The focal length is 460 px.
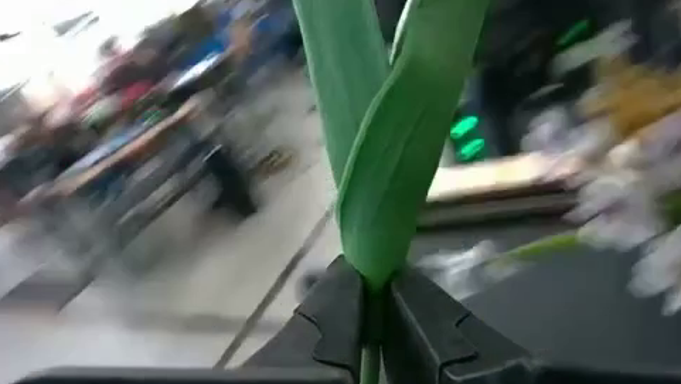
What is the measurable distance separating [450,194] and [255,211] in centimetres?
307.7

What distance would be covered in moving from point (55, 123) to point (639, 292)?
4.263 meters

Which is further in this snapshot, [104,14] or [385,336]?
[104,14]

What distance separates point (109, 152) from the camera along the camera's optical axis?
3511 mm

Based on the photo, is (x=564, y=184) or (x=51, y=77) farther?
(x=51, y=77)

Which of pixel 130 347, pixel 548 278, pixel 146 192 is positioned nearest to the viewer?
pixel 548 278

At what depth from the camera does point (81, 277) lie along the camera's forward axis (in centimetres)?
415.3

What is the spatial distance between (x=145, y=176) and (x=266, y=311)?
188.2 centimetres

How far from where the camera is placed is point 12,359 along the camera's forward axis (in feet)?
10.794

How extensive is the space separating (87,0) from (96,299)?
8.572ft

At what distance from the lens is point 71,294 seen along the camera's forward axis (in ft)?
12.749

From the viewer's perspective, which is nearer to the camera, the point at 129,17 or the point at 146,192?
the point at 146,192

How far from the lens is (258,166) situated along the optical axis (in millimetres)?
4524

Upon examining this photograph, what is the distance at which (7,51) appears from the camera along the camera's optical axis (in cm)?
378.7

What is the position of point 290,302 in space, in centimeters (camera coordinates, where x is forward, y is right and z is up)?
(240.5, -26.3, -58.2)

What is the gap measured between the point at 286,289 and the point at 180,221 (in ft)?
6.850

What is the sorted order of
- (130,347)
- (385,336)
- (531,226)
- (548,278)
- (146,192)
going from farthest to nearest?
(146,192) → (130,347) → (531,226) → (548,278) → (385,336)

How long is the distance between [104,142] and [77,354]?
1763 millimetres

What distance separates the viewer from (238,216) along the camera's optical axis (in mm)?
3676

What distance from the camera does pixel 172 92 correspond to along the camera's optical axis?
4155mm

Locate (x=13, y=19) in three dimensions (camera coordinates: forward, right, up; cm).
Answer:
(377.0, -275.1, 145.3)

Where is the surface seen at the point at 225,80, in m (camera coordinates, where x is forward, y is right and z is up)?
(4.740, -1.191, 1.157)

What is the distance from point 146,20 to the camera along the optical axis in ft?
14.048
